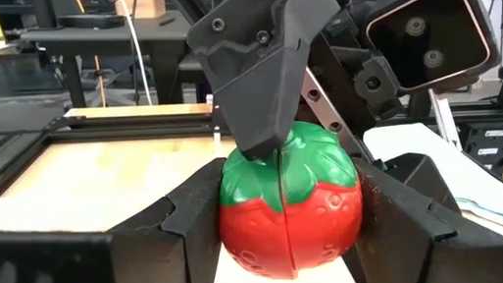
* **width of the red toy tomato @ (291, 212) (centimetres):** 4.0
